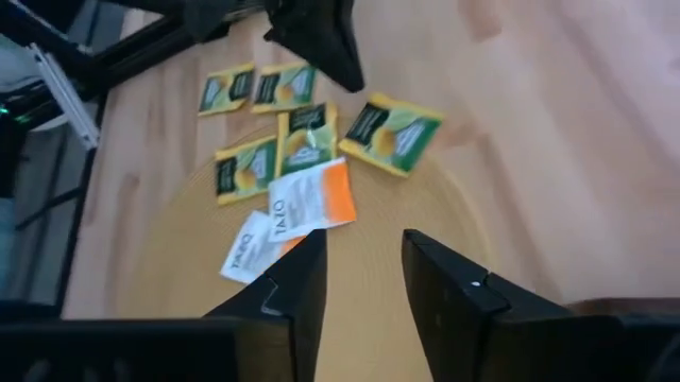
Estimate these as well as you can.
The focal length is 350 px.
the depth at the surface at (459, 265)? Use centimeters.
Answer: Close to 8.0 centimeters.
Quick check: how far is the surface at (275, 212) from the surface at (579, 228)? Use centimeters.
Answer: About 23.8 centimeters.
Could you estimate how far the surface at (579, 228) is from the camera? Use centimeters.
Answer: Looks like 23.0 centimeters.
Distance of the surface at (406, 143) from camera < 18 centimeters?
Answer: No
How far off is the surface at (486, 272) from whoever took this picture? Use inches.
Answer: It's about 3.0 inches away.
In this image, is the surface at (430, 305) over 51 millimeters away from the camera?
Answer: Yes
